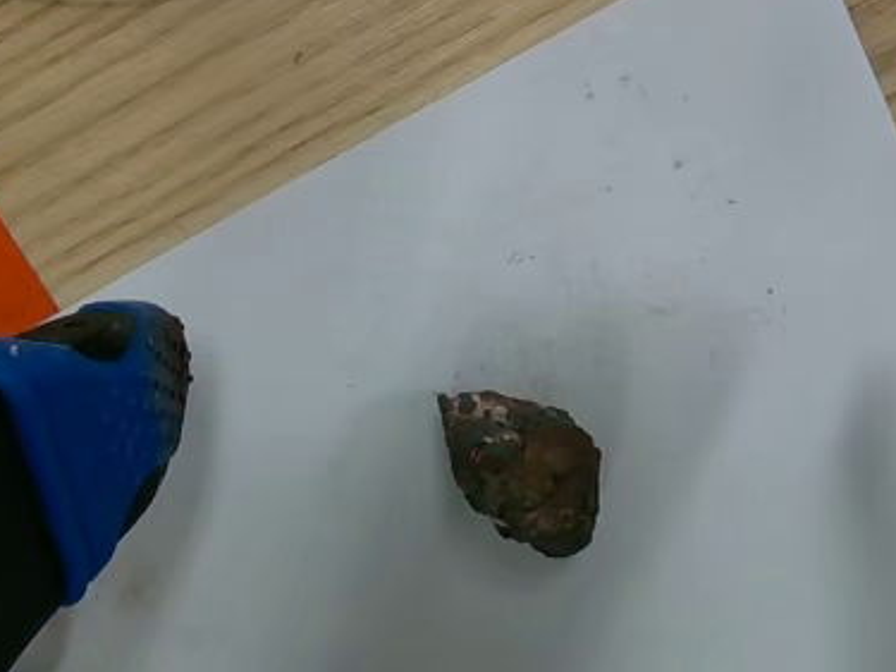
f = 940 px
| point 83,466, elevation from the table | 4 cm |
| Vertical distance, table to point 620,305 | 0 cm |
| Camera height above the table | 14 cm |
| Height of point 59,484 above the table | 5 cm |
